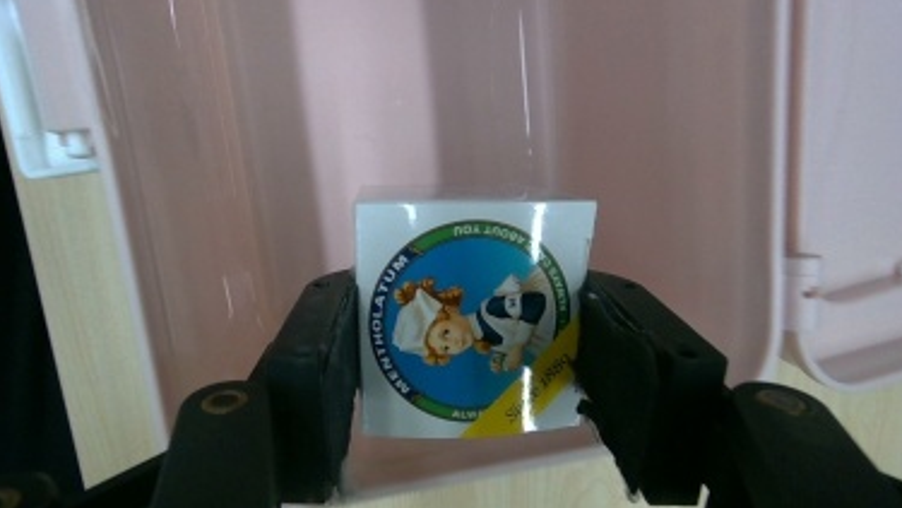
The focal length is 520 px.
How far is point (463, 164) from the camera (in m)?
0.244
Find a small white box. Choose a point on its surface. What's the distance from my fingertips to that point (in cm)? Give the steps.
Where the fingertips would meet: pixel (463, 309), depth ≈ 11.2 cm
Small white box: pixel (470, 263), depth ≈ 9.2 cm
Ahead = object depth − fingertip depth = 9.2 − 11.2 = -2.0 cm
Right of the fingertips ≈ 0.0 cm
Down from the fingertips ≈ -0.9 cm
Distance = √(ahead² + right² + down²) = √((-2.0)² + 0.0² + (-0.9)²) = 2.2 cm
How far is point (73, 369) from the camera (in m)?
0.237
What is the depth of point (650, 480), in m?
0.075
